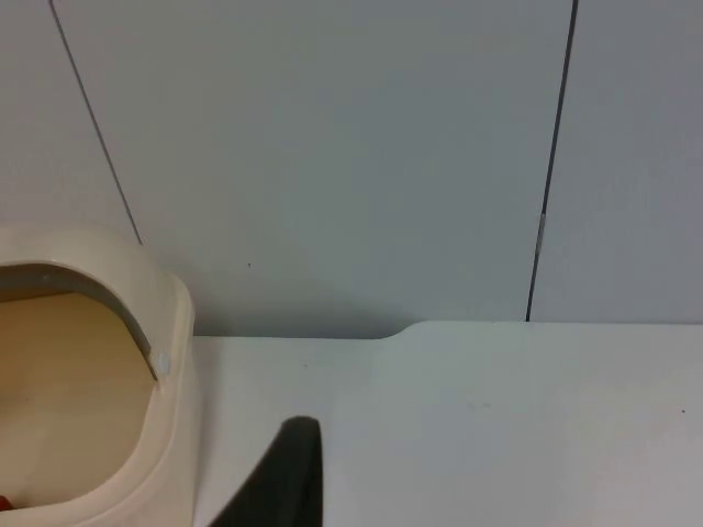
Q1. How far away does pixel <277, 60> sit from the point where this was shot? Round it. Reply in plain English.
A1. The range from the camera to pixel <277, 60> is 53 cm.

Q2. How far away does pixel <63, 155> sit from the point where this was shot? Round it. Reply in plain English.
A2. The range from the camera to pixel <63, 155> is 62 cm.

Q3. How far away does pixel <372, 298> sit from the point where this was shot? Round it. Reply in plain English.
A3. The range from the camera to pixel <372, 298> is 71 cm.

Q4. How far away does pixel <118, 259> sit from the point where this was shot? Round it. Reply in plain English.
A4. The range from the camera to pixel <118, 259> is 50 cm.

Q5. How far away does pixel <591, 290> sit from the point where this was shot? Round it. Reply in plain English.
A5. The range from the camera to pixel <591, 290> is 67 cm.

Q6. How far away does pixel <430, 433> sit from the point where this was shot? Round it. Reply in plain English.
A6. The range from the camera to pixel <430, 433> is 62 cm.

